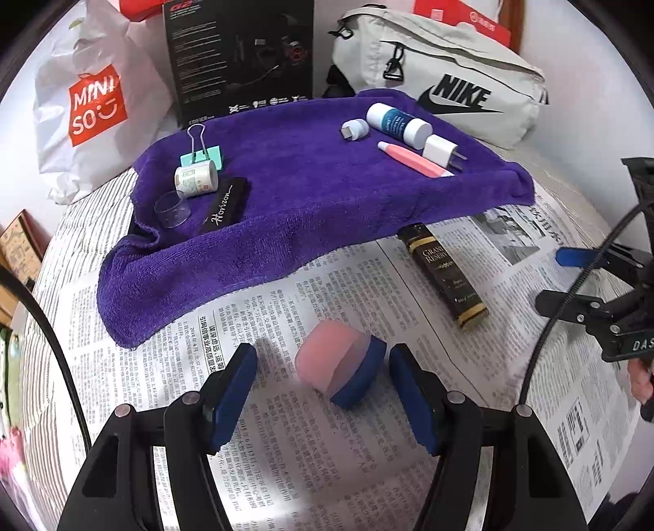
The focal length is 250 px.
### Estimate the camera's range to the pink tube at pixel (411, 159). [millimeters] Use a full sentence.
The pink tube at pixel (411, 159) has a depth from the camera of 207 mm.

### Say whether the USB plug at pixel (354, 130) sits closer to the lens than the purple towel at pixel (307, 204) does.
Nope

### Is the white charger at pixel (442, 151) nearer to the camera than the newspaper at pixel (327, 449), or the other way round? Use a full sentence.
Between the newspaper at pixel (327, 449) and the white charger at pixel (442, 151), the one more in the foreground is the newspaper.

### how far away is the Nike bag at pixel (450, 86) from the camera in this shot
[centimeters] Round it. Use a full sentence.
The Nike bag at pixel (450, 86) sits 24 cm from the camera.

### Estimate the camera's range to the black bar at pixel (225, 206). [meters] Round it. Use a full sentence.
The distance between the lens and the black bar at pixel (225, 206) is 0.16 m.

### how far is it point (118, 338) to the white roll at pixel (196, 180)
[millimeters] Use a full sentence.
Measured point to point, point (118, 338) and the white roll at pixel (196, 180) are 131 mm apart.

